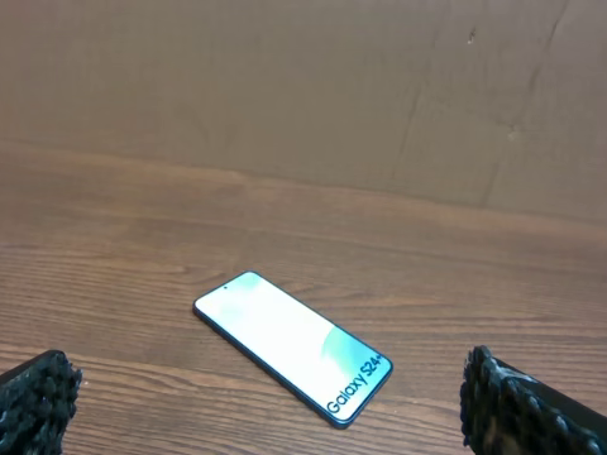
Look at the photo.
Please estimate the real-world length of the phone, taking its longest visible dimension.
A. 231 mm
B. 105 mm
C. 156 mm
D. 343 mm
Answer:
C
